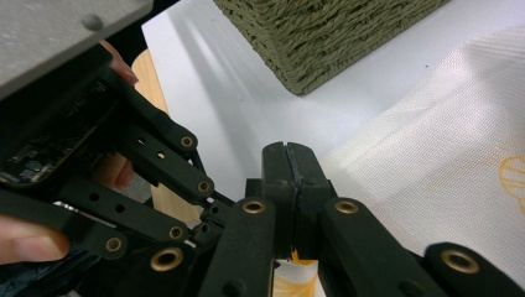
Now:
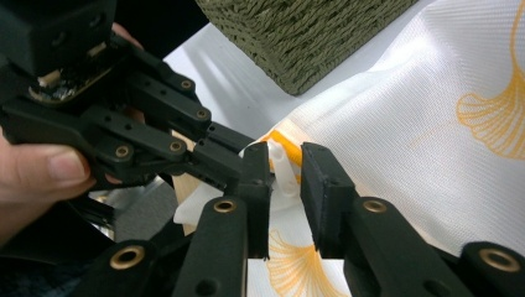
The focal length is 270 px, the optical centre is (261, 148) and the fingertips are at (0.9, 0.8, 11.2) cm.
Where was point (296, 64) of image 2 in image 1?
[305, 61]
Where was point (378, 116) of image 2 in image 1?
[400, 156]
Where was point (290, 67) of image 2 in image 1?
[298, 64]
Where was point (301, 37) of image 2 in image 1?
[316, 31]
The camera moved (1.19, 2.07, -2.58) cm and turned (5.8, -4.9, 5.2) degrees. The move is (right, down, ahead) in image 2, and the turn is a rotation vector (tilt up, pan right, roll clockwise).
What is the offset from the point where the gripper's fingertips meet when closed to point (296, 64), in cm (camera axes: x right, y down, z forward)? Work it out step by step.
Match in image 1: (305, 61)
Lens distortion: small
Corrected for the turn = (305, 61) rotated by (-5.8, 4.9, -5.2) degrees = (321, 85)
Disparity in x = 321 − 296 = 25 px
Pixels from centre = 321 − 261 = 60 px
Depth = (focal length × move right − pixels from centre × move ahead) ÷ disparity = (270 × 1.19 − 60 × (-2.58)) ÷ 25 = (321.3 − (-154.8)) ÷ 25 = 476.1 ÷ 25 = 19.0 cm
Right of the camera = (x − centre x) × depth ÷ focal length = (296 − 261) × 19.0 ÷ 270 = 2.5 cm
Down from the camera = (y − centre y) × depth ÷ focal length = (64 − 148) × 19.0 ÷ 270 = -5.9 cm
Offset = (right, down, depth) − fingertips = (2.5, -5.9, 19.0) − (0.9, 0.8, 11.2) = (1.6, -6.7, 7.8) cm
Would closing now pinch that exact spot? no
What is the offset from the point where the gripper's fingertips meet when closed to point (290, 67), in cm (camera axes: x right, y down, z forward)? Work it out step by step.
Match in image 1: (298, 64)
Lens distortion: small
Corrected for the turn = (298, 64) rotated by (-5.8, 4.9, -5.2) degrees = (314, 88)
Disparity in x = 314 − 290 = 24 px
Pixels from centre = 314 − 261 = 53 px
Depth = (focal length × move right − pixels from centre × move ahead) ÷ disparity = (270 × 1.19 − 53 × (-2.58)) ÷ 24 = (321.3 − (-136.74)) ÷ 24 = 458.04 ÷ 24 = 19.1 cm
Right of the camera = (x − centre x) × depth ÷ focal length = (290 − 261) × 19.1 ÷ 270 = 2.1 cm
Down from the camera = (y − centre y) × depth ÷ focal length = (67 − 148) × 19.1 ÷ 270 = -5.7 cm
Offset = (right, down, depth) − fingertips = (2.1, -5.7, 19.1) − (0.9, 0.8, 11.2) = (1.2, -6.5, 7.9) cm
Would closing now pinch that exact spot? no
